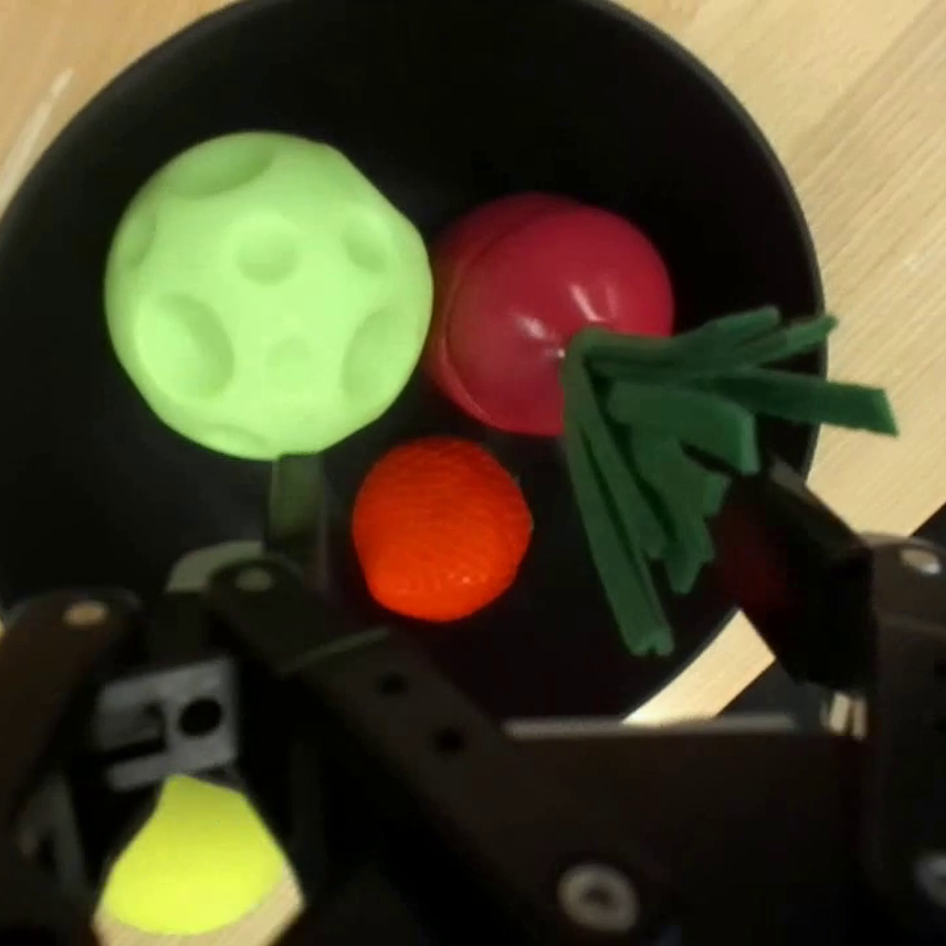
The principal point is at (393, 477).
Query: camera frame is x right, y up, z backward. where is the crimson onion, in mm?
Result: (31, 34, -187)
